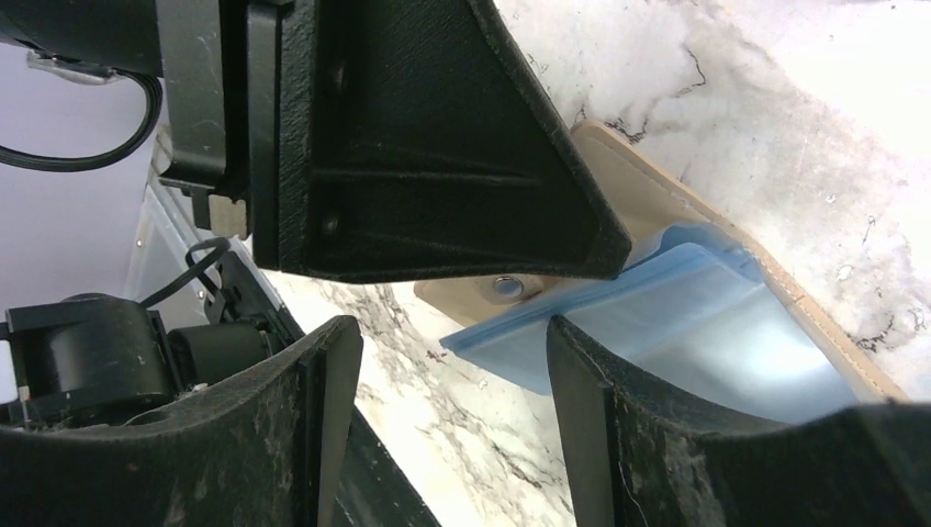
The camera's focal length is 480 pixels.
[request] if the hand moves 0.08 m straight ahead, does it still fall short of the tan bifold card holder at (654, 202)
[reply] no
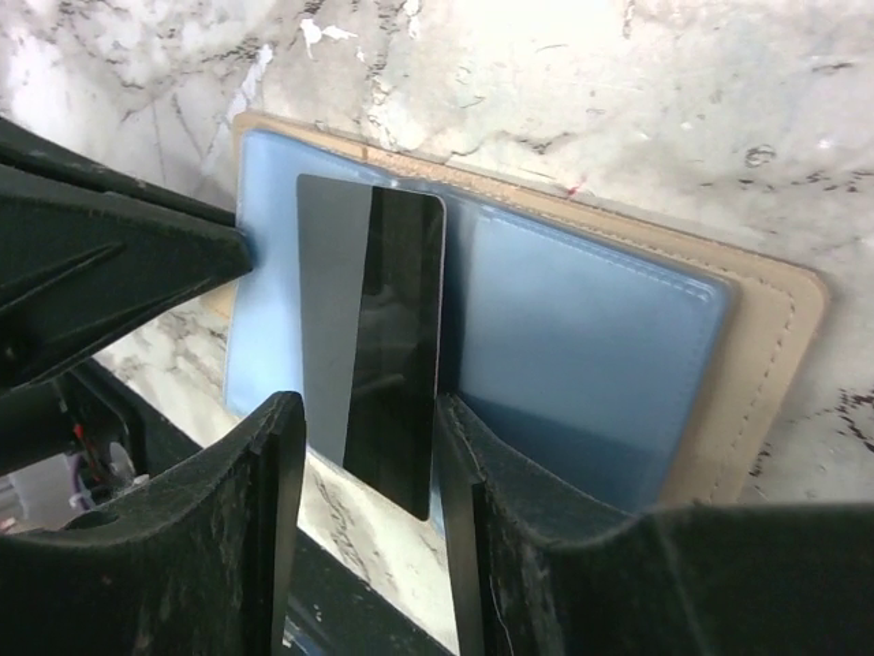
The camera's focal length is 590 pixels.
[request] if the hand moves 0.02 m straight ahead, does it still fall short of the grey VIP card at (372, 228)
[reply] yes
